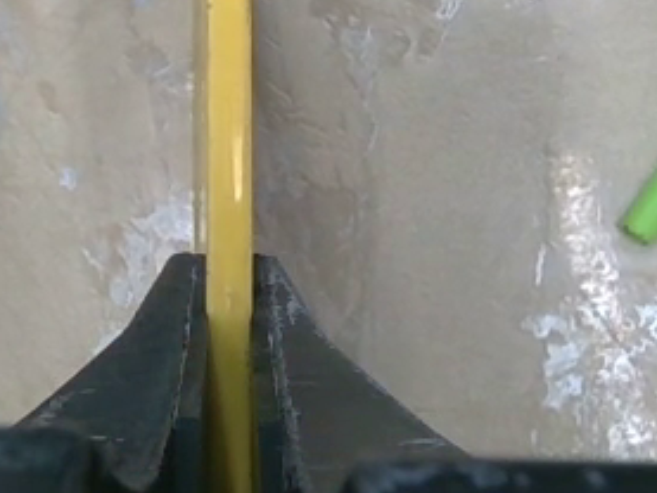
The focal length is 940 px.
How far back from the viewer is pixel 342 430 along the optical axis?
8.2 cm

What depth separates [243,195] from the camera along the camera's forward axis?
0.114 metres

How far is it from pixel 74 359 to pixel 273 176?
95mm

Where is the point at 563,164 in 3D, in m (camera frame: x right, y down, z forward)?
(0.075, -0.027, 0.307)

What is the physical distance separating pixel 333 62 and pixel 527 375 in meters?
0.120

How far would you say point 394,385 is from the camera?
0.311 metres

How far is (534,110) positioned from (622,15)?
42mm

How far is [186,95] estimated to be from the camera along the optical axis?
32.5 cm

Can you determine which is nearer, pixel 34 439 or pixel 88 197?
pixel 34 439

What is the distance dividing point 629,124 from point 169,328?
0.768ft

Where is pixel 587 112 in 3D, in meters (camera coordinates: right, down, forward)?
(0.083, -0.044, 0.307)

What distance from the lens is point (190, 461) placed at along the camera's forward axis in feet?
0.234

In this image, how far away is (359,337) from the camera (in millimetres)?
315

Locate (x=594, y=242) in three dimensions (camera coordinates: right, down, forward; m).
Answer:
(0.083, -0.002, 0.305)

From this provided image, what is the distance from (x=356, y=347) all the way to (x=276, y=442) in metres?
0.235

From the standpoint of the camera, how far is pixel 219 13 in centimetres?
11.4

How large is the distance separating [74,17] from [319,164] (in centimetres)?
10.7

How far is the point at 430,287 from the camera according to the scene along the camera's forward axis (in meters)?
0.311

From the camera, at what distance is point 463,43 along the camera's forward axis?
1.025 ft
